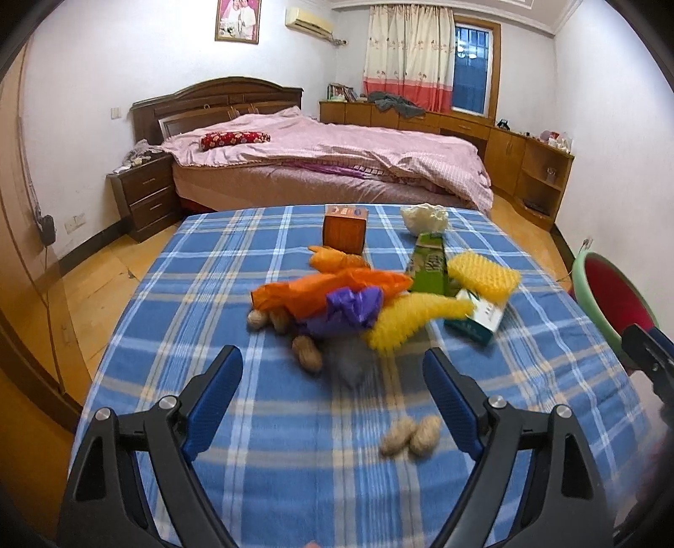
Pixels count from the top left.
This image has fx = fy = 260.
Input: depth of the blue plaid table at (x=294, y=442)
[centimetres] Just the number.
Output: 13.8
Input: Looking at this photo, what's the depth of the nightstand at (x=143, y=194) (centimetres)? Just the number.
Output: 128.1
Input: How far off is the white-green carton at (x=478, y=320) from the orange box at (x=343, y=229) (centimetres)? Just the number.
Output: 17.3
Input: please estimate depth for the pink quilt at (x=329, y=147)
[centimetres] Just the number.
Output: 102.4
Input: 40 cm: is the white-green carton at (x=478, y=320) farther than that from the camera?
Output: No.
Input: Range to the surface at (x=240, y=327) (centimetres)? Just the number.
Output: 21.3
